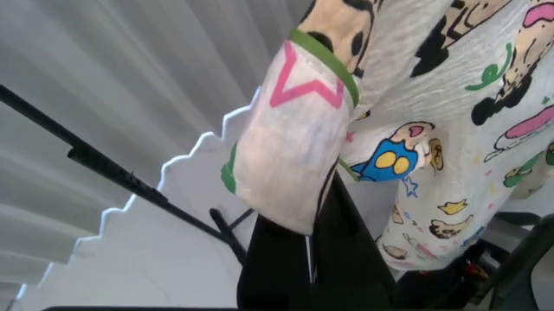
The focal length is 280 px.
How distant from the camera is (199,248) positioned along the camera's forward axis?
3.831 feet

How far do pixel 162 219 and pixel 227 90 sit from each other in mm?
687

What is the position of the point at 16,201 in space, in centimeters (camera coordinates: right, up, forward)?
(-99.8, -17.1, 107.2)

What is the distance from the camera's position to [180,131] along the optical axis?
1.373 meters

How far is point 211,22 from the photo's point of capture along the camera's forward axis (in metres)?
1.129

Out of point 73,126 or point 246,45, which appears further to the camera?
point 246,45

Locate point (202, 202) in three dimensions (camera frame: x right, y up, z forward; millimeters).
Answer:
(-330, -207, 1282)

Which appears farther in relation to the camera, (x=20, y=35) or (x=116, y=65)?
(x=116, y=65)

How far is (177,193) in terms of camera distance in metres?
1.350

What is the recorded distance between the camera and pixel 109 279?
1.217 m

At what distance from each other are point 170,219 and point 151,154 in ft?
1.106

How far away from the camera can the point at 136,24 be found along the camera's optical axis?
0.989 metres

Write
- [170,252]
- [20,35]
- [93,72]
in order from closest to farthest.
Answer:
1. [20,35]
2. [93,72]
3. [170,252]

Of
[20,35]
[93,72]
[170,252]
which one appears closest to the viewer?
[20,35]

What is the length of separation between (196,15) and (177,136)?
1.856ft

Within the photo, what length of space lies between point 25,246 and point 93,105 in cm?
69.0

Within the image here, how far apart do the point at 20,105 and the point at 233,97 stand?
1011 mm

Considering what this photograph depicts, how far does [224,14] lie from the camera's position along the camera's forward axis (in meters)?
1.140

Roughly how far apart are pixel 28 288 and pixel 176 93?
3.798 feet

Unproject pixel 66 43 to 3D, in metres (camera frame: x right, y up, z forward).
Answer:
(-0.684, 0.375, 0.910)

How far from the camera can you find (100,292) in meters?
1.197

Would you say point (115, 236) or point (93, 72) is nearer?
point (93, 72)

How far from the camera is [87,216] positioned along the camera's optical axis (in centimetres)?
132.2
